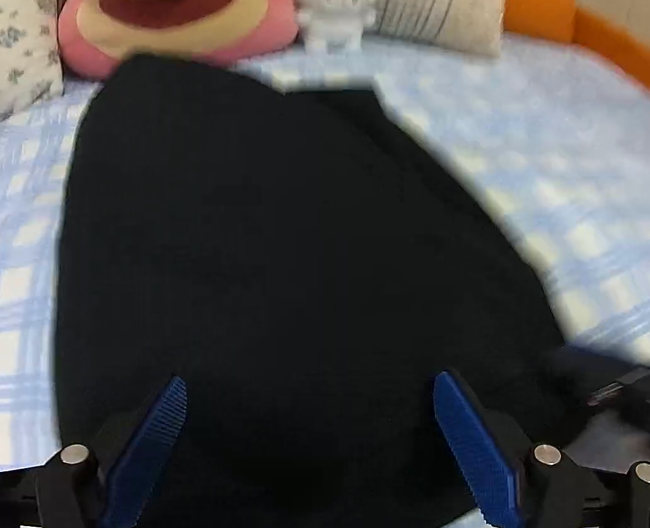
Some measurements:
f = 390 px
Q1. Which is at less depth: the point at (327, 7) or the point at (299, 357)?
A1. point at (299, 357)

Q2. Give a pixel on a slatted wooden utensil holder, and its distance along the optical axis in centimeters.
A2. No slatted wooden utensil holder visible.

Q3. From this vantage point, how far off is the black folded fabric garment at (277, 269) (centimeters)? A rough figure will do.
A3. 16

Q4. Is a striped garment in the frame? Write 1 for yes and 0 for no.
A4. 0

Q5. How far into the scene is the point at (75, 315), counting from the camera (centimeters)? A rough figure will do.
A5. 14

